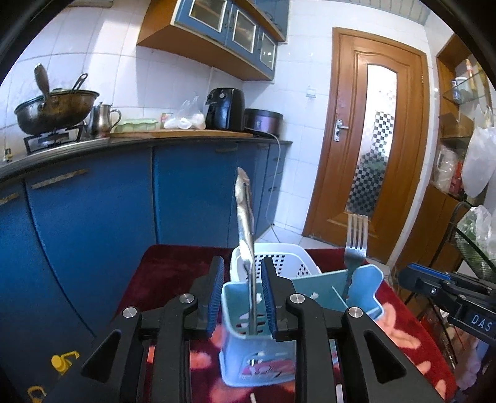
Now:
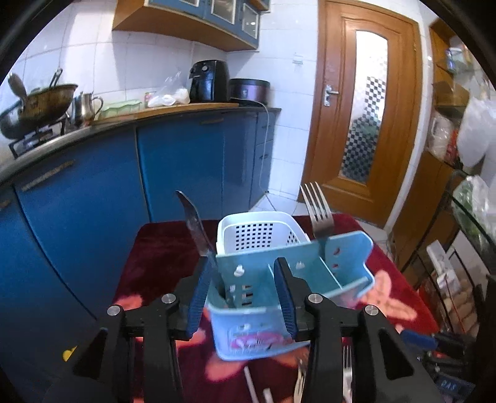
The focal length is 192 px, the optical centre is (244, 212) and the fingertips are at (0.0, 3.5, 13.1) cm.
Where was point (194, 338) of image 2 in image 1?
[199, 363]
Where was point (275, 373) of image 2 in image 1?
[280, 399]
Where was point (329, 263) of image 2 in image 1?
[341, 294]
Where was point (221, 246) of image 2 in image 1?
[235, 273]
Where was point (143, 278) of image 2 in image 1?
[149, 300]
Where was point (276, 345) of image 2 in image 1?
[286, 372]
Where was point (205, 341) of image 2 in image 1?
[211, 367]
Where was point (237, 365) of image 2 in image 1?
[243, 391]
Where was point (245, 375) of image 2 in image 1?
[250, 400]
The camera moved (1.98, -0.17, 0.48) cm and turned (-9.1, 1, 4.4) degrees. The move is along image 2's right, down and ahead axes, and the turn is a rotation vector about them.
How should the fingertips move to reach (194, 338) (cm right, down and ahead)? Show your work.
Match in image 1: (199, 363)
Lens distortion: too large to triangulate
Depth by eye ≈ 21.2 cm
Right of the camera ≈ -6.7 cm
Down from the camera ≈ 17.1 cm
From the fingertips = (right, down, depth) - fingertips = (-6.7, 17.1, 21.2) - (0.0, 3.5, 13.1) = (-6.7, 13.6, 8.1) cm
Between the fingers? no
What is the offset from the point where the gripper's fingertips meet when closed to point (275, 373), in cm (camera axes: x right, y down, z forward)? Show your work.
Match in image 1: (280, 399)
Lens distortion: too large to triangulate
Depth by eye ≈ 17.2 cm
Right of the camera ≈ 3.8 cm
Down from the camera ≈ 19.8 cm
From the fingertips = (right, down, depth) - fingertips = (3.8, 19.8, 17.2) - (0.0, 3.5, 13.1) = (3.8, 16.3, 4.1) cm
Between the fingers? no
